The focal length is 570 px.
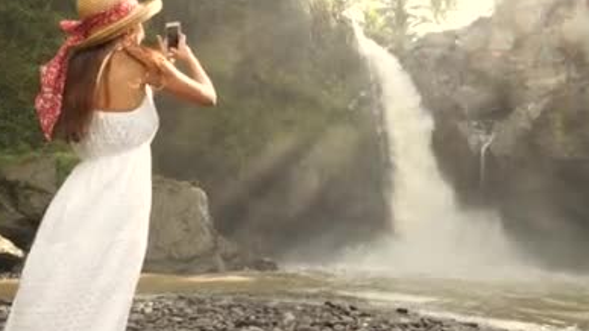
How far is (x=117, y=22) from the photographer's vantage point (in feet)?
8.30

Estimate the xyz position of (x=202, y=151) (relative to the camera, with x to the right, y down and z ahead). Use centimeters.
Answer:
(-322, -50, 1990)

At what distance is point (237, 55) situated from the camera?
20504 millimetres

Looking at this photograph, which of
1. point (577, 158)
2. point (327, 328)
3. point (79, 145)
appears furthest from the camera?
point (577, 158)

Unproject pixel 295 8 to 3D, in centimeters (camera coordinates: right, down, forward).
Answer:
(3, -601, 2177)

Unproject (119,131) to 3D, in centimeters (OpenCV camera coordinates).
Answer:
(-80, -16, 260)

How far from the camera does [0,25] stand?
16.9 meters

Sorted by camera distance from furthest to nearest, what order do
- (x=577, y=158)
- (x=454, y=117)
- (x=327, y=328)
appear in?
(x=454, y=117)
(x=577, y=158)
(x=327, y=328)

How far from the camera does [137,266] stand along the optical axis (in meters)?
2.65

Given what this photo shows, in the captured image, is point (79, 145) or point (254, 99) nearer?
point (79, 145)

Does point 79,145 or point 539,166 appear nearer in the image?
point 79,145

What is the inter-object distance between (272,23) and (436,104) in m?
7.70

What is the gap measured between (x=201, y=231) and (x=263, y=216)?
713cm

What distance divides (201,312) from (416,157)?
56.6 ft

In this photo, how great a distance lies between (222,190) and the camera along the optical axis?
20629mm

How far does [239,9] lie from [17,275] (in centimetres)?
1266

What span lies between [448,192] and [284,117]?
23.0ft

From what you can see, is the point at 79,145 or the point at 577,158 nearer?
the point at 79,145

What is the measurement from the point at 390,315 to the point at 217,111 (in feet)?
45.8

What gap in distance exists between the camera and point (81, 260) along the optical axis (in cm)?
245

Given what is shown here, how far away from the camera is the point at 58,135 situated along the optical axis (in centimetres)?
262

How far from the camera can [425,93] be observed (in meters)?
24.6

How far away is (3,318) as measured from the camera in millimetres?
5680
